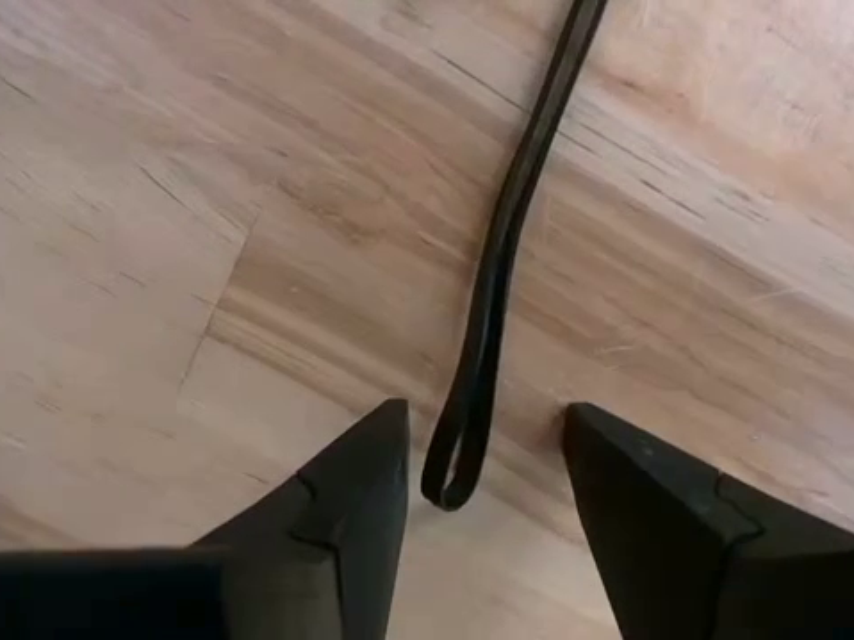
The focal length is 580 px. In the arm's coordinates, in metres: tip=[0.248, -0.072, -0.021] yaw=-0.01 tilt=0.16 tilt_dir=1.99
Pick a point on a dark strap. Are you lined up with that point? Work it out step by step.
Dark strap: at (491, 287)
Where the gripper would land: (500, 419)
Error right in the image ≈ -0.002 m
Error up in the image ≈ 0.026 m
Image right, in the arm's axes = (cos(yaw), sin(yaw)) = (cos(-0.01), sin(-0.01)) = (1.000, -0.010)
Image up, in the arm's axes = (-sin(yaw), cos(yaw)) = (0.010, 1.000)
Move = error right · image right + error up · image up = -0.002 · (1.000, -0.010) + 0.026 · (0.010, 1.000) = (-0.002, 0.026) m
Goal = tip + move = (0.248, -0.072) + (-0.002, 0.026) = (0.246, -0.046) m
Length of the move = √((-0.002)² + 0.026²) = 0.026 m
Lined up (within 0.02 m)? 0.026 ≥ 0.02, so no
